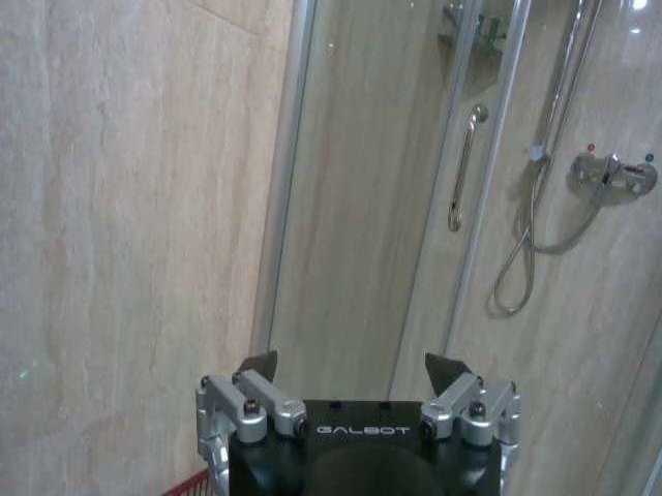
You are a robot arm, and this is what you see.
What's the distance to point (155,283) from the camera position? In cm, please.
65.9

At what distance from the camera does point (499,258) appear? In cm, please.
124.2

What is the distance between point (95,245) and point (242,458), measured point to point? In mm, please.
585

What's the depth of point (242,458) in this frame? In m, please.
0.124

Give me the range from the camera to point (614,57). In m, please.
1.047

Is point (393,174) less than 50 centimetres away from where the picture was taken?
No

